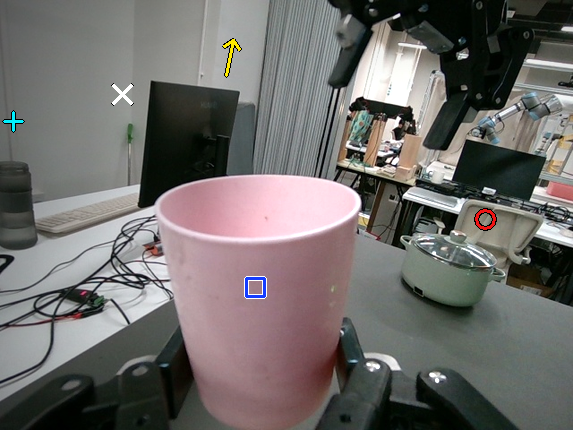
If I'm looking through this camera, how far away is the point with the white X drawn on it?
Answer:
2.44 meters
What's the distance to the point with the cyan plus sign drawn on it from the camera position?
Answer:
1.91 meters
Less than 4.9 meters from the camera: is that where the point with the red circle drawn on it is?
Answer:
yes
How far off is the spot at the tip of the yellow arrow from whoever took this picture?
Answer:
2.26 meters
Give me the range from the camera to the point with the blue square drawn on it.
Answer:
0.09 meters
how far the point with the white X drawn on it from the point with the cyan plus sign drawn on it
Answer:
0.72 meters
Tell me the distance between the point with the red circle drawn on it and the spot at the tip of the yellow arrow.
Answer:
1.92 meters
